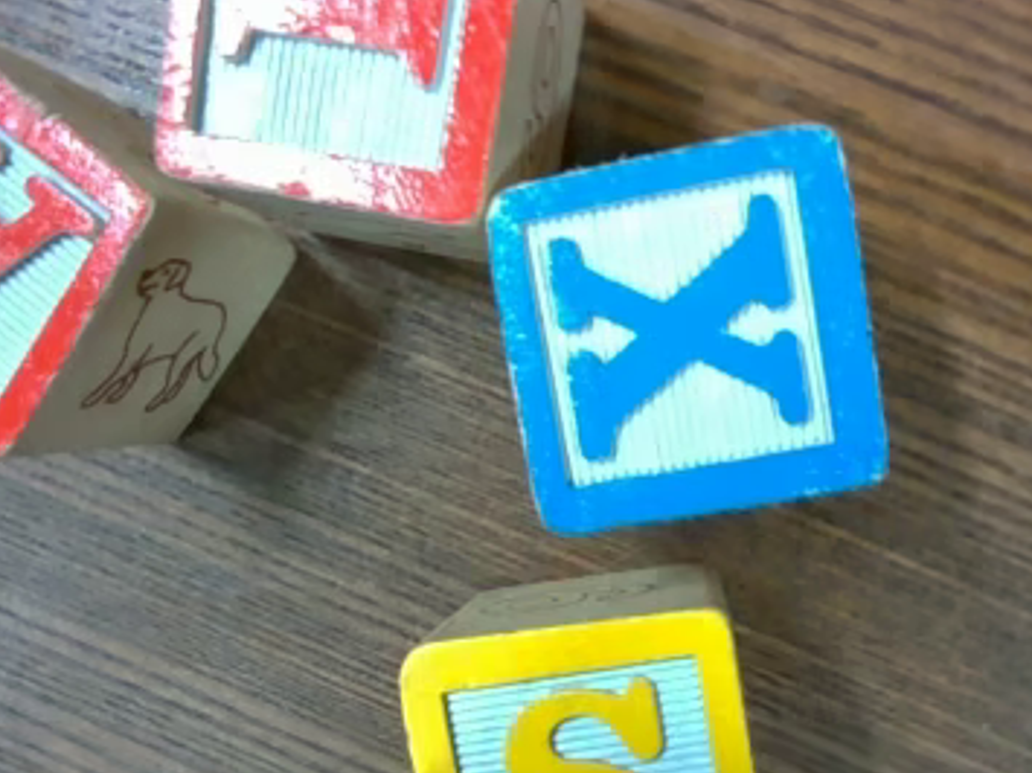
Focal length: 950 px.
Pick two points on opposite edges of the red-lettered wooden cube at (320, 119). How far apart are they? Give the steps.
Actual size ≈ 3.8 cm
Endpoints: (161, 119), (562, 119)
Size in pixels = 562 − 161 = 401 px
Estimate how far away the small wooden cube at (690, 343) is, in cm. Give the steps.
Actual size ≈ 3.0 cm
Endpoints: (659, 154), (718, 509)
Size in pixels = √((718 − 659)² + (509 − 154)²) = 360 px
Depth = focal length × actual size / size in pixels = 950 × 3.0 / 360 = 7.9 cm
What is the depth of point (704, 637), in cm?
8.2
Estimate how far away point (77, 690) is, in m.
0.122
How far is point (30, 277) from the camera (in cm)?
8.5
